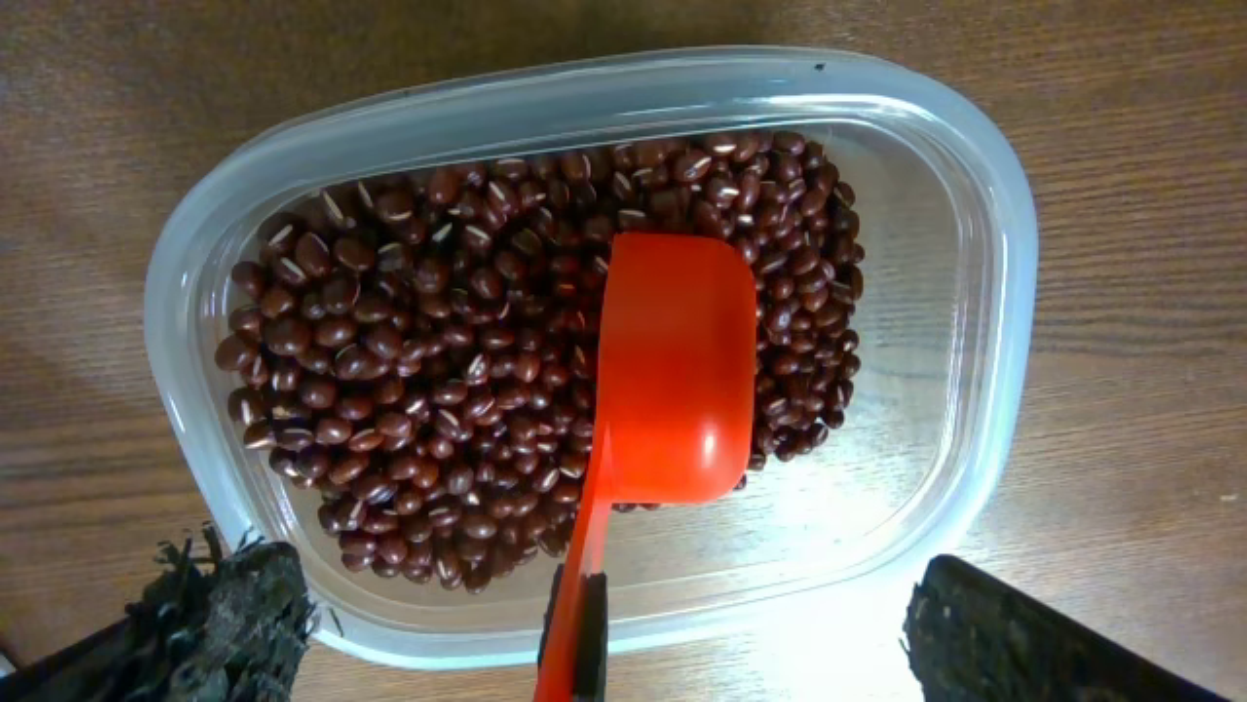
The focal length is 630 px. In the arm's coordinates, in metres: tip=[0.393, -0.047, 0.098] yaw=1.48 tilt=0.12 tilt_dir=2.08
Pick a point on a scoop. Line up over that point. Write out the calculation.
Scoop: pixel (673, 426)
Where the gripper would land: (602, 473)
Offset right in the picture ≈ 0.013 m
Offset up in the picture ≈ 0.010 m
Picture right, in the arm's axes = (cos(yaw), sin(yaw)) = (cos(1.48), sin(1.48)) = (0.091, 0.996)
Picture up, in the arm's axes = (-sin(yaw), cos(yaw)) = (-0.996, 0.091)
Move = offset right * picture right + offset up * picture up = 0.013 * (0.091, 0.996) + 0.010 * (-0.996, 0.091) = (-0.009, 0.014) m
New position = tip + move = (0.393, -0.047) + (-0.009, 0.014) = (0.384, -0.033) m
Length of the move = sqrt((-0.009)^2 + 0.014^2) = 0.017 m
Lined up before the move (within 0.02 m)? 0.017 < 0.02, so yes
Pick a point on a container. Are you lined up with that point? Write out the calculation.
Container: pixel (854, 517)
Where the gripper would land: (602, 473)
Offset right in the picture ≈ 0.096 m
Offset up in the picture ≈ -0.071 m
Picture right, in the arm's axes = (cos(yaw), sin(yaw)) = (cos(1.48), sin(1.48)) = (0.091, 0.996)
Picture up, in the arm's axes = (-sin(yaw), cos(yaw)) = (-0.996, 0.091)
Move = offset right * picture right + offset up * picture up = 0.096 * (0.091, 0.996) + (-0.071) * (-0.996, 0.091) = (0.079, 0.089) m
New position = tip + move = (0.393, -0.047) + (0.079, 0.089) = (0.472, 0.042) m
Length of the move = sqrt(0.079^2 + 0.089^2) = 0.119 m
Lined up (within 0.02 m)? 0.119 >= 0.02, so no
